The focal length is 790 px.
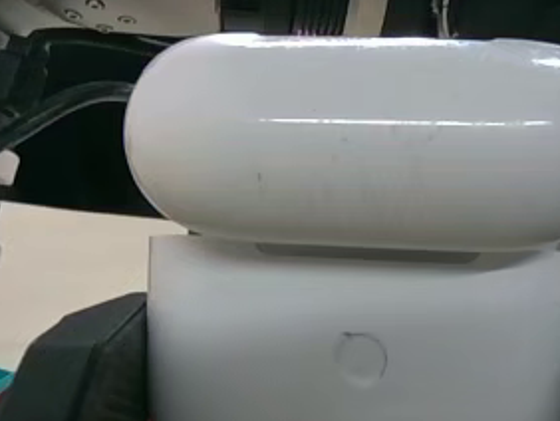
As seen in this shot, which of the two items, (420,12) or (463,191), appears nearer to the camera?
(463,191)

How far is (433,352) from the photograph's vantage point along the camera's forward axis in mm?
81

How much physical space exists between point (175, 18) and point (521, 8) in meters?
0.102

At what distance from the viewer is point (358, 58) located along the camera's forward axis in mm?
82

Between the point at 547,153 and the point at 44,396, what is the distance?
2.10 inches

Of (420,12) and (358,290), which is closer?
(358,290)

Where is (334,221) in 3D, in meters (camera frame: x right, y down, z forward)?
(0.006, 0.001, 0.081)

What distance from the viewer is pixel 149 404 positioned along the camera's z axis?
0.091 metres

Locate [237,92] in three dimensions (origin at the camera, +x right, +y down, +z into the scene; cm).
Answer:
(-0.4, -1.2, 8.1)

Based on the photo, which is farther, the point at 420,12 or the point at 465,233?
the point at 420,12

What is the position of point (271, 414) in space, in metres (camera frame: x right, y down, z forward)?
(-0.001, 0.022, 0.084)

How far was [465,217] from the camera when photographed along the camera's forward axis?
0.078m

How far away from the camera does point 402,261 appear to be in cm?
8.4

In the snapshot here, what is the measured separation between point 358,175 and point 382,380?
22mm

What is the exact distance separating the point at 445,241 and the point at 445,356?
0.012 meters

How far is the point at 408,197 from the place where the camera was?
0.078 meters

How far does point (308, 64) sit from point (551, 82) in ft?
0.081

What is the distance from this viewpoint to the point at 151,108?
8.4cm

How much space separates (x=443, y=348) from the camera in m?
0.081

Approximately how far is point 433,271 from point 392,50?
0.024m

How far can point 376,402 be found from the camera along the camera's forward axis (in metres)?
0.082
